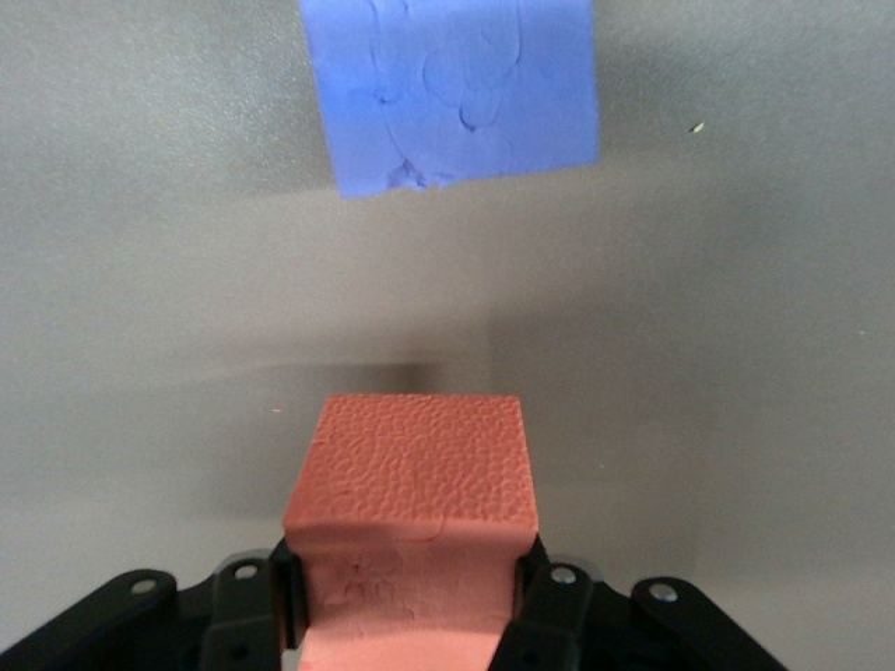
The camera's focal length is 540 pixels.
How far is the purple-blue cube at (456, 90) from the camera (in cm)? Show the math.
Real size: about 6.0 cm
Edge pixels: (318, 99), (594, 83)
Size in pixels = sqrt((594 - 318)^2 + (99 - 83)^2) = 276 px
Depth = focal length * real size / size in pixels = 540 * 6.0 / 276 = 11.7 cm
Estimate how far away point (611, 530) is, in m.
0.247
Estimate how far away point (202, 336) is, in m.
0.199
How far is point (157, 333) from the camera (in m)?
0.197
